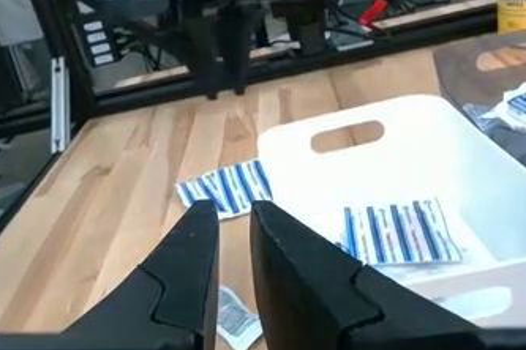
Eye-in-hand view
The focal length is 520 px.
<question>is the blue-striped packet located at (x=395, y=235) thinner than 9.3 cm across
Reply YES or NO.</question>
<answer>YES</answer>
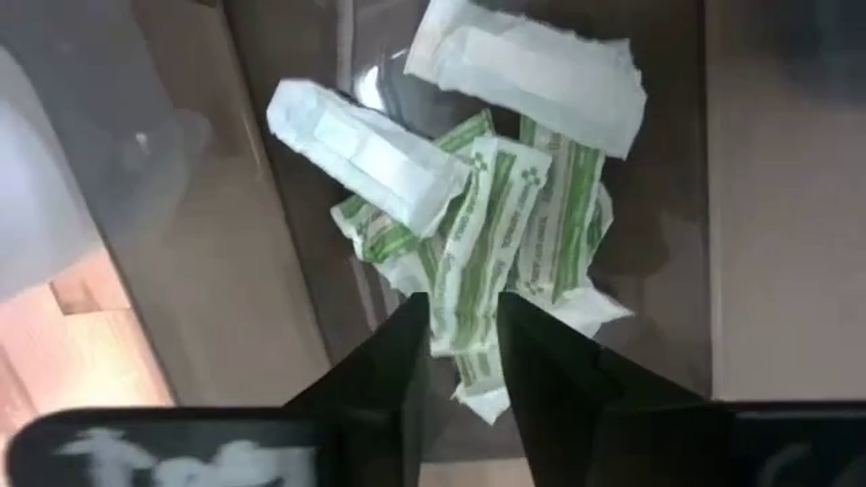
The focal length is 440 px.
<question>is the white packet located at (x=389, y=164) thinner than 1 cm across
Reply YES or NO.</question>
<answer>NO</answer>
